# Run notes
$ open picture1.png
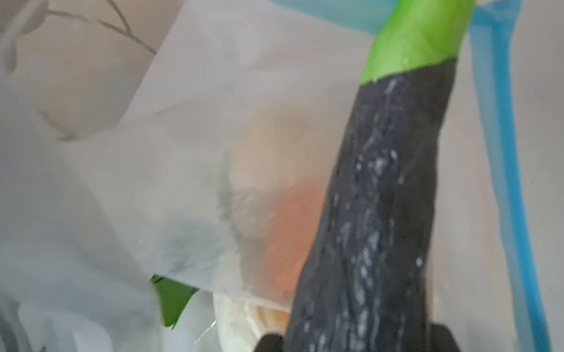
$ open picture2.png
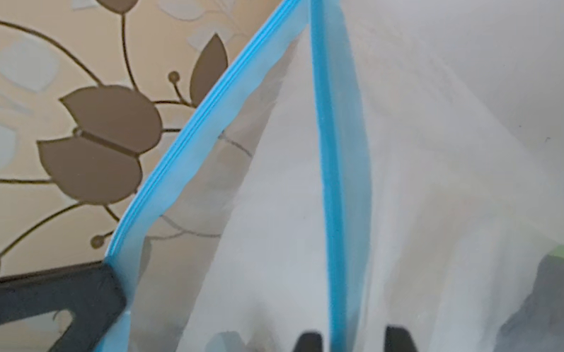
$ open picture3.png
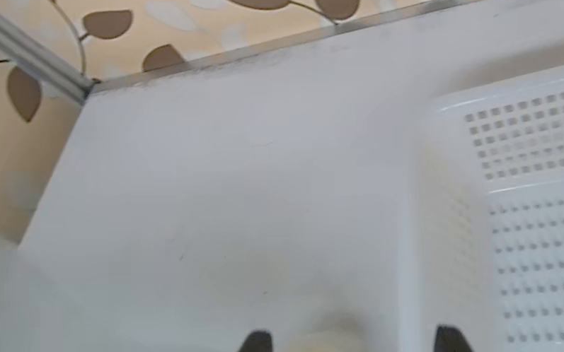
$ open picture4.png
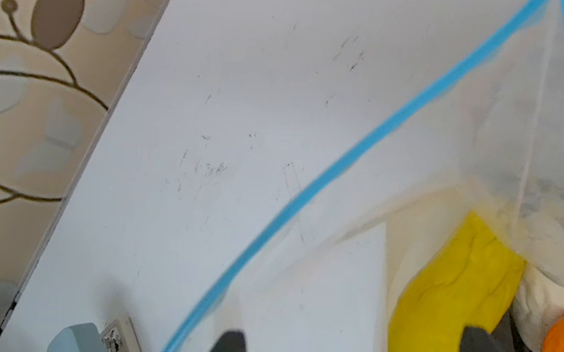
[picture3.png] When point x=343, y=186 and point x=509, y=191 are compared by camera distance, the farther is point x=343, y=186.
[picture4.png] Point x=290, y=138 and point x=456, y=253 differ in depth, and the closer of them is point x=456, y=253.
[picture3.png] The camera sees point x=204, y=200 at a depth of 618 mm.
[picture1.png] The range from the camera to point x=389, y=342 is 76 mm.
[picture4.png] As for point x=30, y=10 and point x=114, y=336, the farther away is point x=30, y=10.
